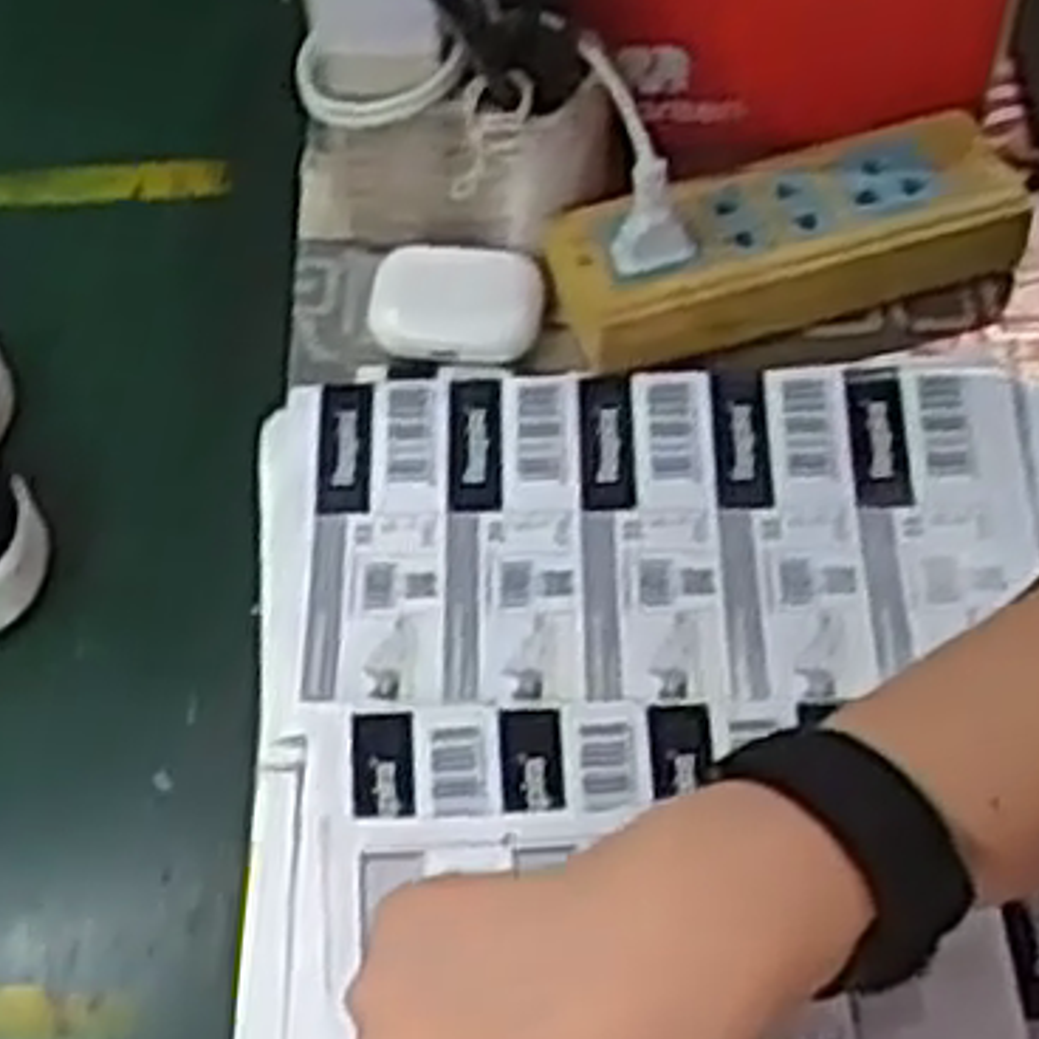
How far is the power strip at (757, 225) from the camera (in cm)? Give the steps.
Edge pixels: (554, 307), (1026, 182)
True size ≈ 16.7 cm
Size in pixels = √((1026 − 554)² + (307 − 182)²) = 488 px
Focal length ≈ 1930 px
Depth = focal length × true size ÷ size in pixels = 1930 × 16.7 ÷ 488 = 66.0 cm
